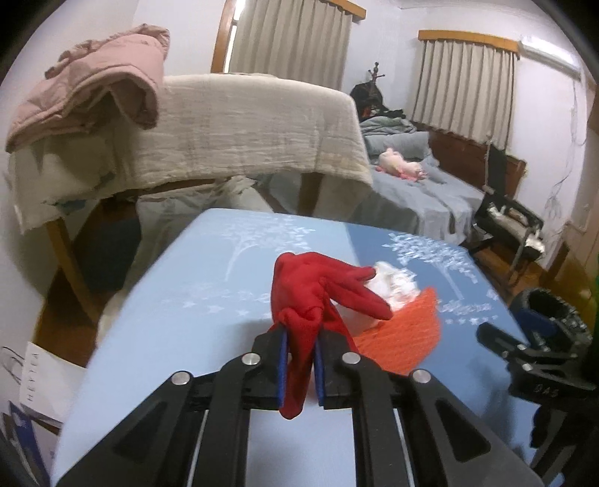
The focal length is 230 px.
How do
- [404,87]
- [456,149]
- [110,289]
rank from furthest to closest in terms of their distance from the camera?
1. [404,87]
2. [456,149]
3. [110,289]

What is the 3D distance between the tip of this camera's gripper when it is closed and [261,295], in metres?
0.13

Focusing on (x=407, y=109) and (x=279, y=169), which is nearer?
(x=279, y=169)

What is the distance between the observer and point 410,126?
4.729 ft

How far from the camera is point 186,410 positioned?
0.174 feet

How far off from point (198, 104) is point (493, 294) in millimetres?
738

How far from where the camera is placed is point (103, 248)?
39.50 inches

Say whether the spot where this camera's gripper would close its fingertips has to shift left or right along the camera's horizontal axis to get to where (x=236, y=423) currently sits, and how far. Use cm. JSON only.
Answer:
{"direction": "left", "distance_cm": 1.7}

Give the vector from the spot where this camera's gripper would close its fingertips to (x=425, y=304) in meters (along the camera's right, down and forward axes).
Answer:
(0.124, 0.014, 0.068)

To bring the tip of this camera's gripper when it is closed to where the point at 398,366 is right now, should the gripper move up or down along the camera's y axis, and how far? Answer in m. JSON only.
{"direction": "down", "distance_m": 0.060}

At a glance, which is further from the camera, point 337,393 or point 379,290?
point 379,290

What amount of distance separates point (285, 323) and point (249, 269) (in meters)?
0.20

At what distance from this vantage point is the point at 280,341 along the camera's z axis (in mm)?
91

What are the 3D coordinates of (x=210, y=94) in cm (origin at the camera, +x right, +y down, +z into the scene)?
(-20.9, -37.5, 40.9)

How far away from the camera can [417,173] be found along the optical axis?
3.764ft

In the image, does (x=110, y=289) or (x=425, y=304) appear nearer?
(x=425, y=304)

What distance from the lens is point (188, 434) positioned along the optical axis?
4.8 cm

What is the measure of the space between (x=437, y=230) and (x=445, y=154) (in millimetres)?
2070

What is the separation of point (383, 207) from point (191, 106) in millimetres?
836

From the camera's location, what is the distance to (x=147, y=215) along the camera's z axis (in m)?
1.37

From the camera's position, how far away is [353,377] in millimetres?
70

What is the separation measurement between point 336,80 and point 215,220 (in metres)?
2.91

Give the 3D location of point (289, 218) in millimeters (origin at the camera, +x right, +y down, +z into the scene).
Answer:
(-18, -70, 425)

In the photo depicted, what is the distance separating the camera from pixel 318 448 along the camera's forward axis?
0.408 ft

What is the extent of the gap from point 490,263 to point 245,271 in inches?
84.31

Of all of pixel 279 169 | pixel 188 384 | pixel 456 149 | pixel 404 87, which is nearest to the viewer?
pixel 188 384

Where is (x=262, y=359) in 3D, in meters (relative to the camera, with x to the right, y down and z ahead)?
(-0.014, 0.039, 0.079)
